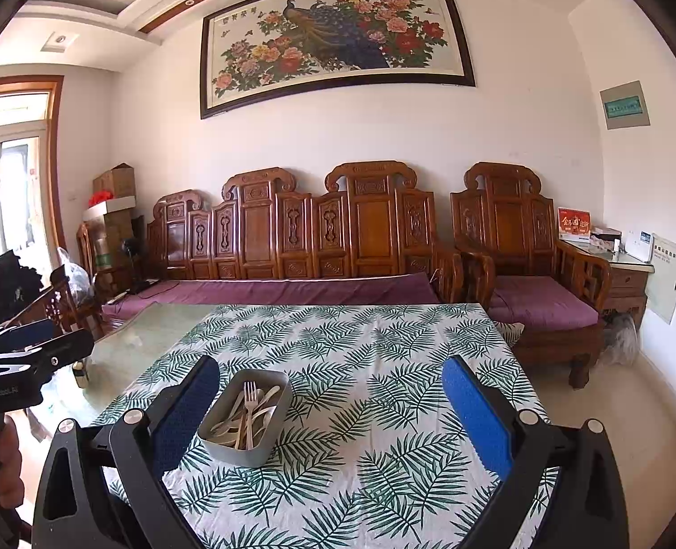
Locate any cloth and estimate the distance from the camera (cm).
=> column 377, row 360, 63 centimeters
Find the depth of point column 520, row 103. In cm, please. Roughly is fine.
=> Looks like 119 centimeters.
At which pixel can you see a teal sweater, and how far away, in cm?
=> This image doesn't seem to have a teal sweater in it.
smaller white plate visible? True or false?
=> False
